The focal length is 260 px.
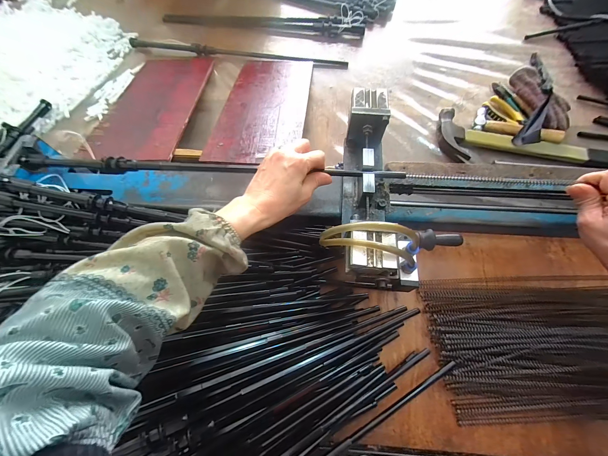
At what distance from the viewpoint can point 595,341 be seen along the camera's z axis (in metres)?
0.323

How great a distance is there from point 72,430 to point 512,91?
821mm

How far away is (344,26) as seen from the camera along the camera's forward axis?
26.05 inches

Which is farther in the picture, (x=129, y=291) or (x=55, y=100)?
(x=55, y=100)

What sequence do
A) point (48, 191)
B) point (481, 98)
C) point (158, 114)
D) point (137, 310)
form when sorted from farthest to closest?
point (481, 98) > point (158, 114) > point (48, 191) > point (137, 310)

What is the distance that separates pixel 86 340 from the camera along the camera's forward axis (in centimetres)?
16.6

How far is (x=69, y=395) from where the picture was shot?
0.494 ft

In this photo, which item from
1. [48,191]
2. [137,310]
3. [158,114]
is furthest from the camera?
[158,114]

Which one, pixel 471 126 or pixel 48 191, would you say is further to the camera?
pixel 471 126

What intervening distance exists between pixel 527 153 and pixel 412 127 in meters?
0.227

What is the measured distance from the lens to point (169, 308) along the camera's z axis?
206 millimetres

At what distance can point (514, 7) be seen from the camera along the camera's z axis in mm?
700

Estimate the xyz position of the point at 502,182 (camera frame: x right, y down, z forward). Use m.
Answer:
(0.306, -0.070, 0.398)

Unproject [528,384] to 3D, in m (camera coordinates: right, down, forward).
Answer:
(0.337, 0.234, 0.386)

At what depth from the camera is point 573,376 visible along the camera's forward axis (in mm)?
343

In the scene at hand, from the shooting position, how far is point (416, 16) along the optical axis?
0.709 m

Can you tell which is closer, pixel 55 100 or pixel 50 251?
pixel 50 251

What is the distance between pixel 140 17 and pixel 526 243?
1.087 meters

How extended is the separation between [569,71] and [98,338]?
953 millimetres

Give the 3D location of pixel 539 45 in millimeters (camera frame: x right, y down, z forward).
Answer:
(583, -451, 637)

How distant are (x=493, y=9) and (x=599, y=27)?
24.0cm

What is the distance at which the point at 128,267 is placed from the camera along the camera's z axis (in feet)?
0.660

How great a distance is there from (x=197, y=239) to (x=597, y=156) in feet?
2.379
